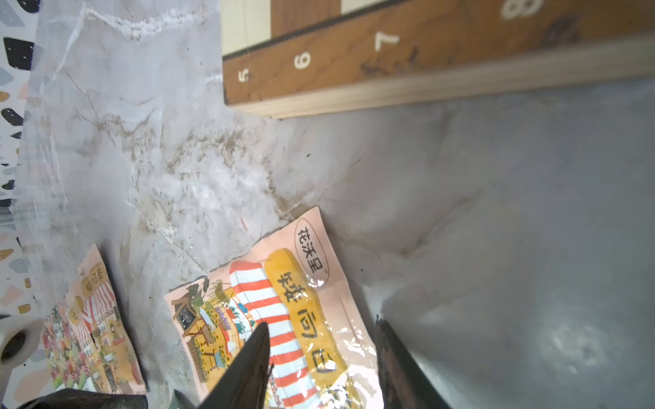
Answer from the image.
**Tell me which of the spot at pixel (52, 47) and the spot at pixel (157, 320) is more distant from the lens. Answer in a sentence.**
My answer is the spot at pixel (52, 47).

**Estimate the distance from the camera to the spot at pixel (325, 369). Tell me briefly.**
Roughly 115mm from the viewpoint.

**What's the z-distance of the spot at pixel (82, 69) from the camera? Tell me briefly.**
Looks like 235mm.

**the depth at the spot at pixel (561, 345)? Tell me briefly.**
68mm, roughly.

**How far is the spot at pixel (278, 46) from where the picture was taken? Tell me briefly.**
73mm.

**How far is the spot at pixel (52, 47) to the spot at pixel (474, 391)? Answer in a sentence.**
They're about 489mm apart.

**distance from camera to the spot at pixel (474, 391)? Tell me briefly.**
Looks like 82mm.

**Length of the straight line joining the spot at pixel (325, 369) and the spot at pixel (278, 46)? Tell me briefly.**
Estimated: 132mm.

